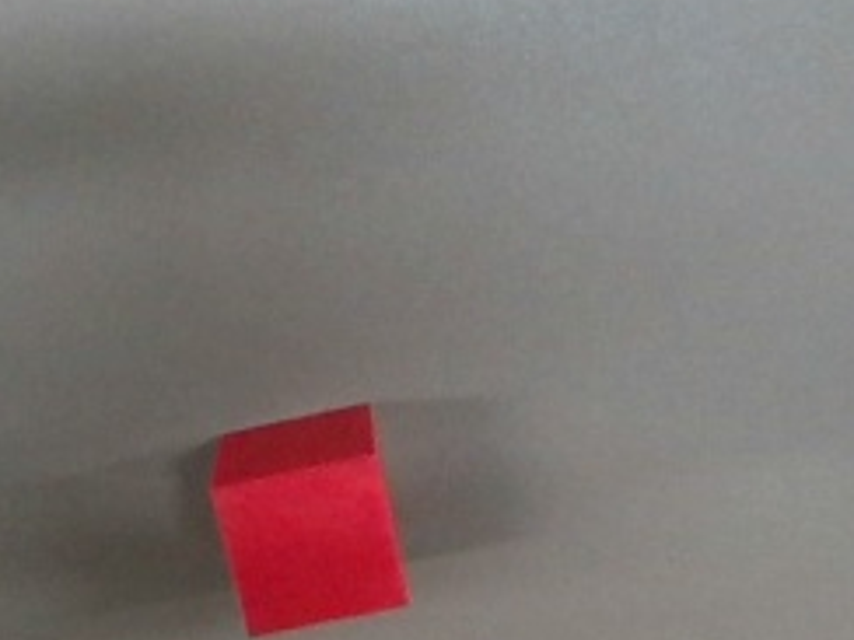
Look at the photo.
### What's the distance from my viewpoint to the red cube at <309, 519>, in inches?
11.0 inches

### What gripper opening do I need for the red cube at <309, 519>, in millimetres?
36 millimetres

